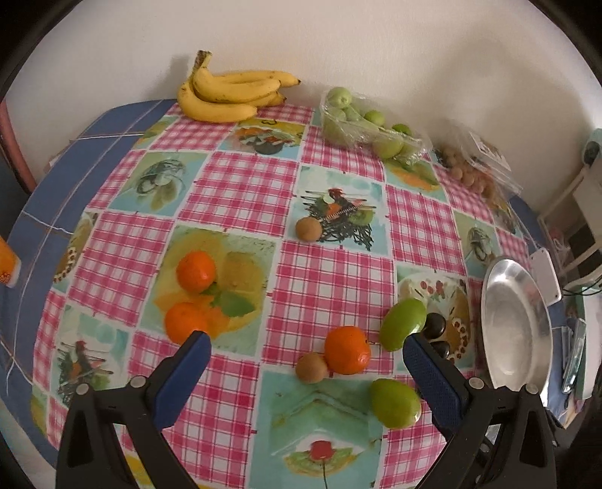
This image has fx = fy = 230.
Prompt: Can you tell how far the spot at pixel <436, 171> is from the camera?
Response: about 35.9 cm

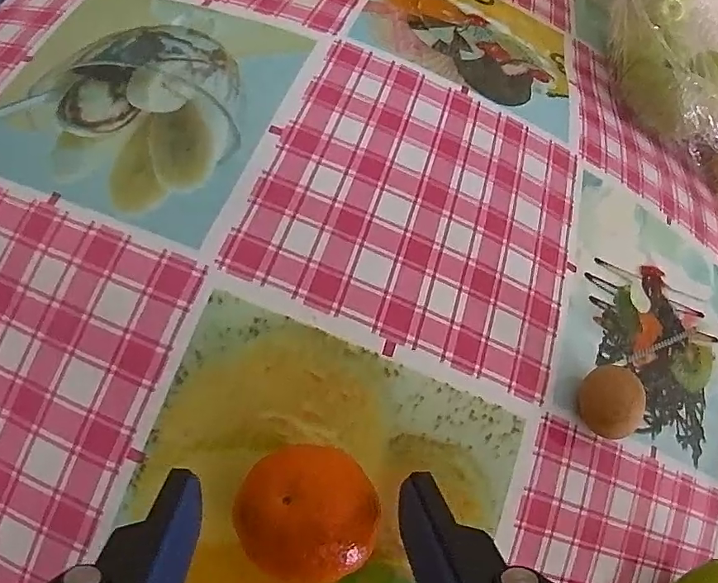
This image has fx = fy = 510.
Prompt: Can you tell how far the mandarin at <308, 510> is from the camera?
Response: about 10.8 cm

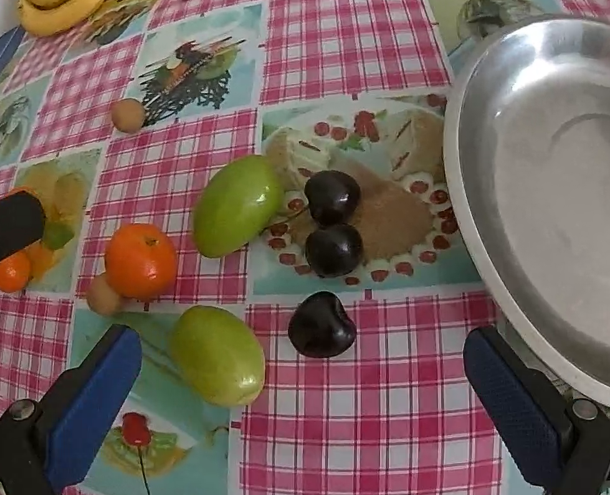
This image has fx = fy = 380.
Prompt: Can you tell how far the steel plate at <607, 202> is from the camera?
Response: about 16.1 cm

